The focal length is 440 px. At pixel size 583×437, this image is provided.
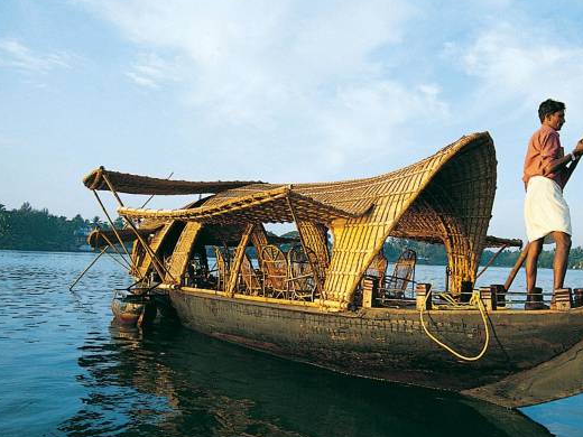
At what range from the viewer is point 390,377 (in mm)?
7521

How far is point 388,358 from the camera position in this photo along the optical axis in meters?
7.07

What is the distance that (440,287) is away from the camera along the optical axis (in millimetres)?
32317

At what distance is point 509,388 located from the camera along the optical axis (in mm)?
5998

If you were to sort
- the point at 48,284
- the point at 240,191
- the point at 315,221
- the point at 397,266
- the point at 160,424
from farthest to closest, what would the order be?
the point at 48,284, the point at 240,191, the point at 397,266, the point at 315,221, the point at 160,424

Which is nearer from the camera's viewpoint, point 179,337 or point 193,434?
point 193,434

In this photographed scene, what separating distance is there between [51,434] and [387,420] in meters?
4.42

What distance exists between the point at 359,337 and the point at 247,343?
4102 millimetres

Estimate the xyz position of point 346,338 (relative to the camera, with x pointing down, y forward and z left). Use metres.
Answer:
(2.09, 7.55, -0.99)

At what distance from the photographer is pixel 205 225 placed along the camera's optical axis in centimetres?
1413

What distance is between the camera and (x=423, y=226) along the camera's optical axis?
1123cm

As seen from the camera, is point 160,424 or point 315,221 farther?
point 315,221

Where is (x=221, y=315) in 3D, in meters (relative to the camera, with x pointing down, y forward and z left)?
(2.36, 11.04, 1.63)

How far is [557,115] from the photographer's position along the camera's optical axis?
5.47 m

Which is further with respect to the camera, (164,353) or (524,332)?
(164,353)

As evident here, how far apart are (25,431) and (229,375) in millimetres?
3461

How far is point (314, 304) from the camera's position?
8.41 meters

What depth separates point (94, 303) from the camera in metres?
20.6

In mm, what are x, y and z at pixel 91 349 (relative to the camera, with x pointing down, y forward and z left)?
(3129, 11326, 4689)

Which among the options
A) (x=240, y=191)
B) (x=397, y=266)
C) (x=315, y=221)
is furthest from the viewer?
(x=240, y=191)

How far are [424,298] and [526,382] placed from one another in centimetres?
179

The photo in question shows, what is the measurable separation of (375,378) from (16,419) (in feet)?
17.7

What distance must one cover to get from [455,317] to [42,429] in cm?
571
